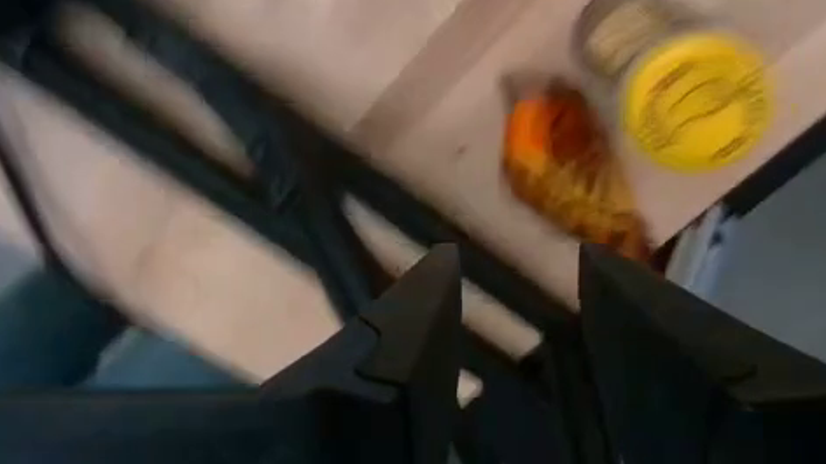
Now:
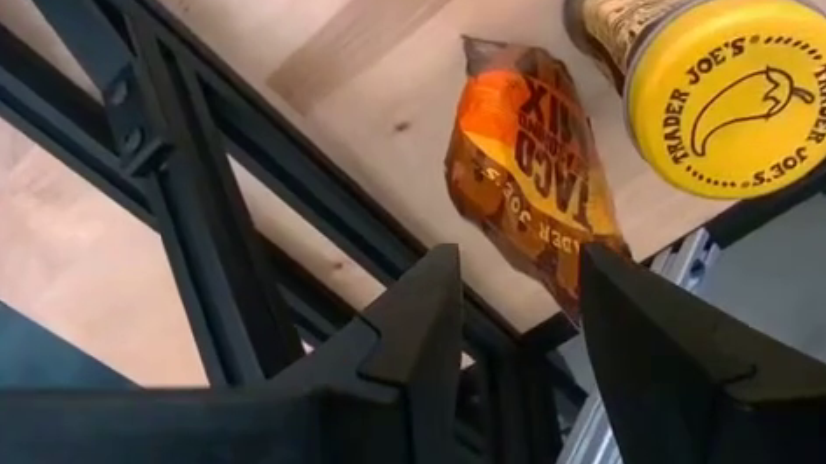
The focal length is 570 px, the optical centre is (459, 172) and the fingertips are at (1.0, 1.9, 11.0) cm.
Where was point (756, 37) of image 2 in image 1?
[694, 62]
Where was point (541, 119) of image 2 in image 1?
[566, 131]
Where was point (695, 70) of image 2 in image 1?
[658, 88]
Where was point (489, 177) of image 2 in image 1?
[532, 177]
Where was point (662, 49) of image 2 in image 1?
[636, 76]
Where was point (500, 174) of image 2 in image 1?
[540, 174]
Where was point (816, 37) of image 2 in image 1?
[736, 56]
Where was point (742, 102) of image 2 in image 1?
[694, 105]
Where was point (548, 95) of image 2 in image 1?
[569, 113]
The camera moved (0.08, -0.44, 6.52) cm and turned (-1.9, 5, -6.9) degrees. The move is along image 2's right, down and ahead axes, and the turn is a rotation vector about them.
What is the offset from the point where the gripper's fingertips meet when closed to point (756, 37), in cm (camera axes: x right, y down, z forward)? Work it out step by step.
In image 1: (694, 62)
Lens distortion: small
Without the rotation = (694, 62) rotated by (1.9, -5, 6.9) degrees = (651, 72)
Parallax in x = 651 - 756 = -105 px
Pixels from centre = 651 - 459 = 192 px
Depth = (focal length · move right - pixels from centre · move ahead) / parallax = (570 · 0.08 - 192 · 6.52) / (-105) = (45.6 - 1251.84) / (-105) = -1206.24 / (-105) = 11.5 cm
Right of the camera = (x - centre x) · depth / focal length = (756 - 459) · 11.5 / 570 = 6.0 cm
Down from the camera = (y - centre y) · depth / focal length = (37 - 172) · 11.5 / 570 = -2.7 cm
From the fingertips = (right, down, depth) - fingertips = (6.0, -2.7, 11.5) - (1.0, 1.9, 11.0) = (5.0, -4.6, 0.5) cm
If I closed now, would that point be between the fingertips? no
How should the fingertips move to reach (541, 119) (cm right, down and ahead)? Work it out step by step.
In image 1: (566, 131)
Lens distortion: small
Without the rotation = (566, 131) rotated by (1.9, -5, 6.9) degrees = (521, 123)
Parallax in x = 521 - 541 = -20 px
Pixels from centre = 521 - 459 = 62 px
Depth = (focal length · move right - pixels from centre · move ahead) / parallax = (570 · 0.08 - 62 · 6.52) / (-20) = (45.6 - 404.24) / (-20) = -358.64 / (-20) = 17.9 cm
Right of the camera = (x - centre x) · depth / focal length = (541 - 459) · 17.9 / 570 = 2.6 cm
Down from the camera = (y - centre y) · depth / focal length = (119 - 172) · 17.9 / 570 = -1.7 cm
From the fingertips = (right, down, depth) - fingertips = (2.6, -1.7, 17.9) - (1.0, 1.9, 11.0) = (1.6, -3.6, 6.9) cm
If I closed now, would that point be between the fingertips? no
